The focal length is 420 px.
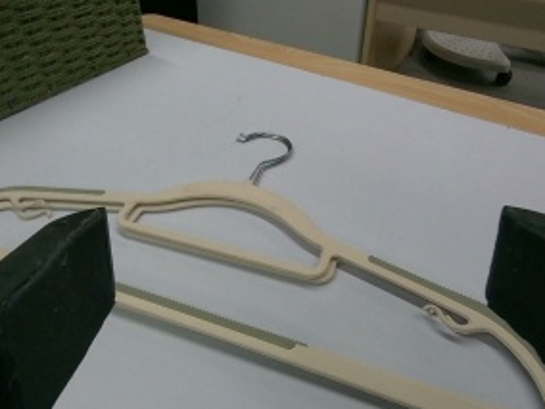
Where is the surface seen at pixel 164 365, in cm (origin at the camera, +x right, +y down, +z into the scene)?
(-5.8, 8.7, 22.4)

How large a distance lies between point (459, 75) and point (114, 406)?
1.896 meters

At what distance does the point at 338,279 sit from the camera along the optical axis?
0.872ft

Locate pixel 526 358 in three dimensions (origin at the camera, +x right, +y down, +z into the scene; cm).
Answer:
(13.2, 8.0, 22.1)

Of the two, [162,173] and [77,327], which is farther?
[162,173]

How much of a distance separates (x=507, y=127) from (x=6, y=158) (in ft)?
1.507

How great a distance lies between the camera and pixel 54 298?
0.069 meters

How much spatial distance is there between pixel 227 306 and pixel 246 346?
3.2 centimetres

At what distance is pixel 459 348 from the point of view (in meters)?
0.231

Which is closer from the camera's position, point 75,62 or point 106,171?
point 106,171

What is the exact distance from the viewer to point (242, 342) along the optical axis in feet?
0.750

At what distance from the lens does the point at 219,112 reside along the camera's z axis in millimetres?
423

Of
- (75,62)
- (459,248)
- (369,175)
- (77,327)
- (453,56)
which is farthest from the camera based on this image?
(453,56)

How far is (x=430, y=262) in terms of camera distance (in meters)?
0.276

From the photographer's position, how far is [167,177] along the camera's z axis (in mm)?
345

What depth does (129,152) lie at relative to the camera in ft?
1.218

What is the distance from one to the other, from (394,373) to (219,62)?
1.359 feet

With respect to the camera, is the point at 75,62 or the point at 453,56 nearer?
the point at 75,62

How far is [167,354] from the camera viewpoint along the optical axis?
22.9 centimetres

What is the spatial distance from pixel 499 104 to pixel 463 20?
1.004m

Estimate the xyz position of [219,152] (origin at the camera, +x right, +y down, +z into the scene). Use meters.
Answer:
(-0.047, -0.046, 0.370)

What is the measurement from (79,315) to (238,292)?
0.187 meters

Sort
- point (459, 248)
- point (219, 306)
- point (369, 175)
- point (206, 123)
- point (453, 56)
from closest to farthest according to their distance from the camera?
point (219, 306), point (459, 248), point (369, 175), point (206, 123), point (453, 56)
